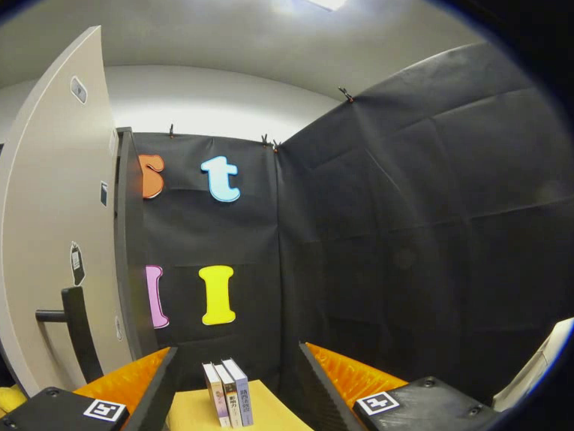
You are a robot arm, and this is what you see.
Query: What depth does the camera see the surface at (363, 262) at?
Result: 33.2 inches
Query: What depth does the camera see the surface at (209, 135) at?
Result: 49.2 inches
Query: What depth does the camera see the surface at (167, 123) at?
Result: 45.0 inches
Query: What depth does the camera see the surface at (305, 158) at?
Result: 47.0 inches
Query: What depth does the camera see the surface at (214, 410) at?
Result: 18.9 inches
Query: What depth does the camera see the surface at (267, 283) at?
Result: 44.8 inches
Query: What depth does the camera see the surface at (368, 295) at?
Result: 31.4 inches
